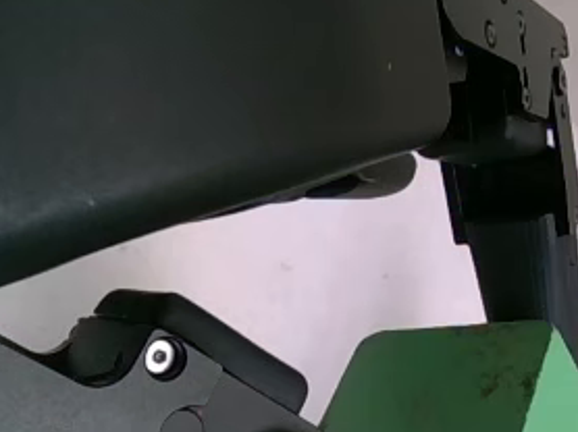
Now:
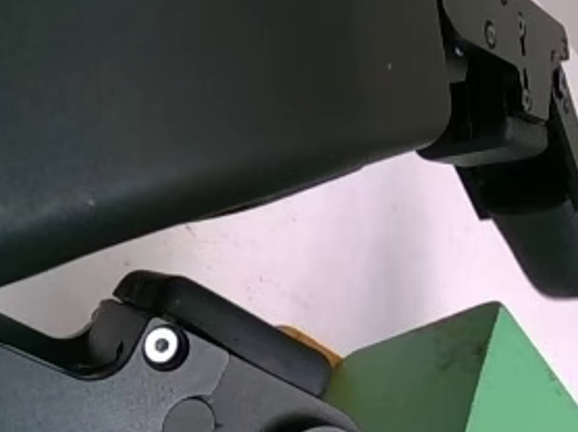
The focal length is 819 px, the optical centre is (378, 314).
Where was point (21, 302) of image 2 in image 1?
hidden
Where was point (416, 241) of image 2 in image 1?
[406, 308]
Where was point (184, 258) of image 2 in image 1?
hidden
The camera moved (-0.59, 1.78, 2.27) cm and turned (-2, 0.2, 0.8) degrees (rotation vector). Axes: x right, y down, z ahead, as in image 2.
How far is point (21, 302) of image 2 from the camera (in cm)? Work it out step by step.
Match in image 1: hidden, so can't triangulate
Estimated depth ≈ 23.1 cm
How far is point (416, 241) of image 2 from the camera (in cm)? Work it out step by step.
Match in image 1: (406, 308)
Lens distortion: small
Without the rotation = (406, 308) rotated by (2, -0.2, -0.8) degrees = (403, 279)
Shift in y = 279 − 241 = 38 px
Pixels from centre = 279 − 314 = -35 px
Depth = (focal length × move down − pixels from centre × move ahead) / shift = (819 × 1.78 − (-35) × 2.27) / 38 = (1457.82 − (-79.45)) / 38 = 1537.27 / 38 = 40.5 cm
